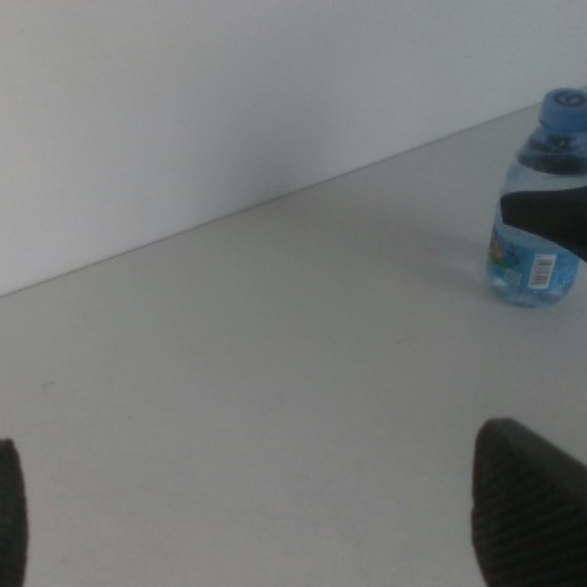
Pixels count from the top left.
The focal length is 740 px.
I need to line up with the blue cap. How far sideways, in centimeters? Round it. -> right: 21 cm
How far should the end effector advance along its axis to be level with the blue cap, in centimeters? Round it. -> 39 cm
